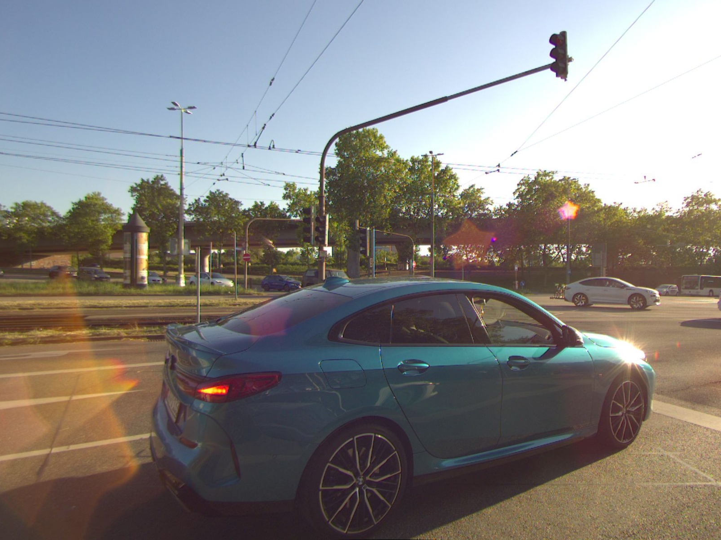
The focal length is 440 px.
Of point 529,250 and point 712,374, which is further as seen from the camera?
point 529,250

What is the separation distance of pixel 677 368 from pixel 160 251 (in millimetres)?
75377

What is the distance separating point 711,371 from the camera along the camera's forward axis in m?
6.62

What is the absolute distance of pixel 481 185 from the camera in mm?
76206

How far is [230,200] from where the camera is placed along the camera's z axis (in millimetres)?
78525

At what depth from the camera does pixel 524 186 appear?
7008 centimetres

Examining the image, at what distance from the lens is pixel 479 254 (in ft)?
256

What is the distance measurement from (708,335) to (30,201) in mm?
99587

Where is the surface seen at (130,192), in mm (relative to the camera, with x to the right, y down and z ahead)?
(-34775, -11312, 70067)

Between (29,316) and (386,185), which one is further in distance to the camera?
(386,185)

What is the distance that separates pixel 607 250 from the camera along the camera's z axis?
64337mm

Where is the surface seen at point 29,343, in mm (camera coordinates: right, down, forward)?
(-6518, 1405, 9280)

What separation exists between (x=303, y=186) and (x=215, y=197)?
2559 centimetres

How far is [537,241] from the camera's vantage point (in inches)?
2849

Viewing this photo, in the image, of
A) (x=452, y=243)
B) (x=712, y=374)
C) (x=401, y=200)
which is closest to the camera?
(x=712, y=374)

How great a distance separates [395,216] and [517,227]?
87.8ft

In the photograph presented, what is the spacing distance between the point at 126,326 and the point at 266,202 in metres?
47.9

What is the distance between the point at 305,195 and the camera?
54.1m

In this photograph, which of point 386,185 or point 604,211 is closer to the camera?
point 386,185

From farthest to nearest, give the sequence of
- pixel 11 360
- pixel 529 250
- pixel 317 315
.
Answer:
pixel 529 250
pixel 11 360
pixel 317 315

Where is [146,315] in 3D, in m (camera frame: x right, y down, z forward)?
(-7.03, 1.44, 15.19)

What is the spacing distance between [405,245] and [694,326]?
4276 centimetres

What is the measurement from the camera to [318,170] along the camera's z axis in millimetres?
13106
